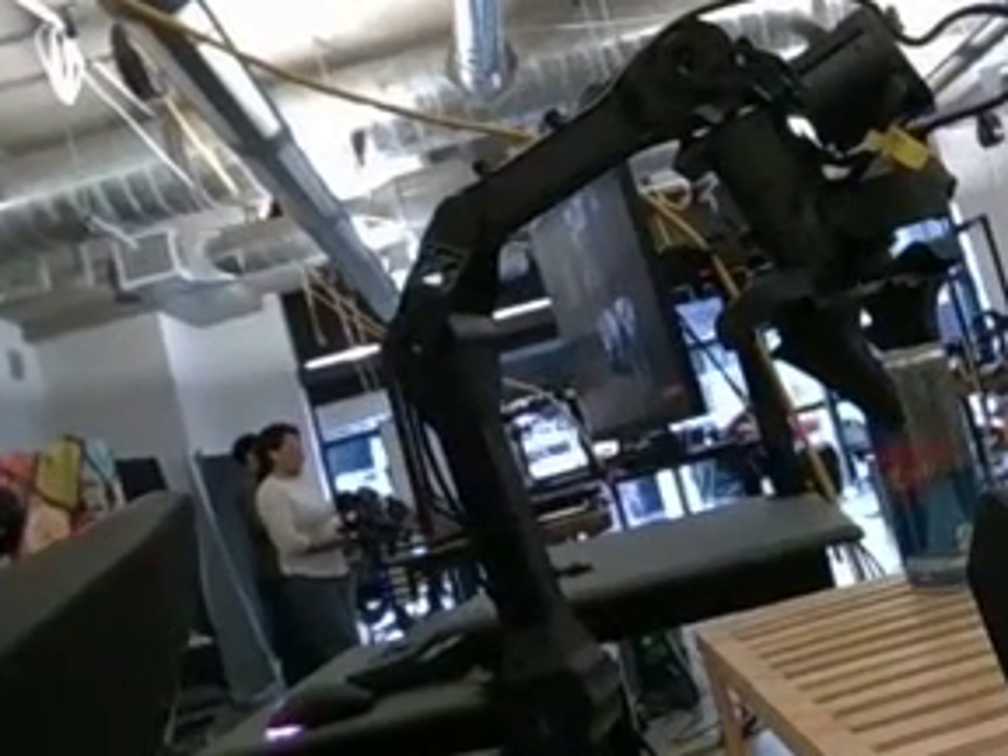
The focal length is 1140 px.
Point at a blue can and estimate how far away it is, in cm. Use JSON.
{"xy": [925, 449], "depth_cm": 64.7}
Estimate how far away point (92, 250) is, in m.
5.47
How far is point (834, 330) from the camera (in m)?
0.64
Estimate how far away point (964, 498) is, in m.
0.64
